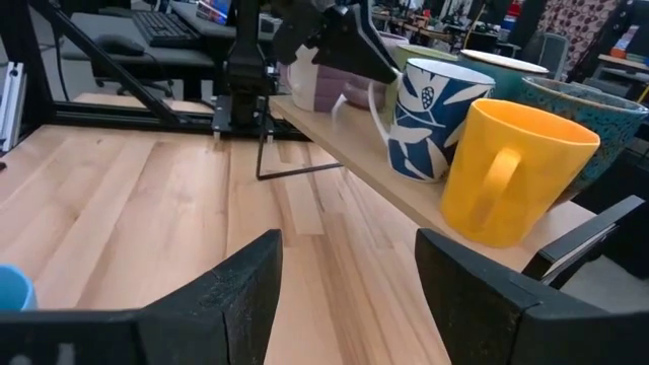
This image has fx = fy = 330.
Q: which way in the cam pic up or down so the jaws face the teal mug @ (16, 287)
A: Down in the wrist-cam view.
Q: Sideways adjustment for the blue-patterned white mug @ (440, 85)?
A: Something like 9.2 cm to the right.
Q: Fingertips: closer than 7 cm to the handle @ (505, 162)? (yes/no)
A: No.
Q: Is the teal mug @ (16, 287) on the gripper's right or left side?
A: Left!
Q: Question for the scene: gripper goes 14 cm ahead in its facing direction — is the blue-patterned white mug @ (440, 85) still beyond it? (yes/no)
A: Yes.
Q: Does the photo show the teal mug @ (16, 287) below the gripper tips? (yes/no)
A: Yes.
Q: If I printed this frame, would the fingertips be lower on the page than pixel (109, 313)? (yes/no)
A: No.
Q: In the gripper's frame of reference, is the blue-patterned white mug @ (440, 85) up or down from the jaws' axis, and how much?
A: Looks like 3.6 cm up.
